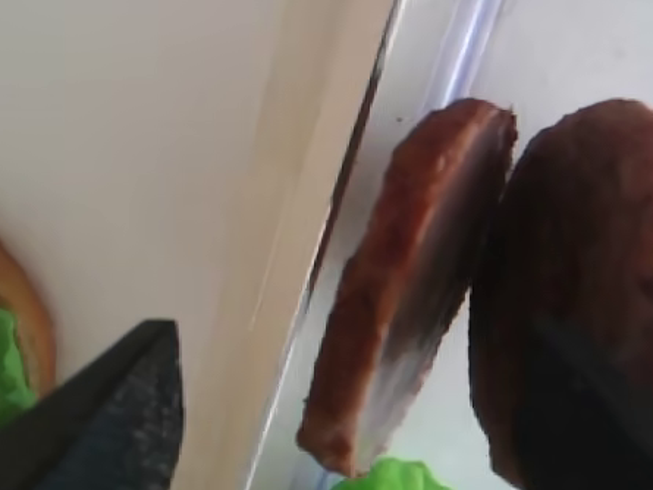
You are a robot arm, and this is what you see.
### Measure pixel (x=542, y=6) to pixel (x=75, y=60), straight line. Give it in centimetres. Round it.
13

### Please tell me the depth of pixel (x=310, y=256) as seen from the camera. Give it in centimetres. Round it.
21

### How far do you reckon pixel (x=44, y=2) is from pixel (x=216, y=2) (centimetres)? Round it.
4

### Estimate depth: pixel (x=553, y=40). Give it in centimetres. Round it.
20

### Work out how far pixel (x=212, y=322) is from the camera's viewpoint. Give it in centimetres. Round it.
22

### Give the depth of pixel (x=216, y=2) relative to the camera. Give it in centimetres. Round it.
19

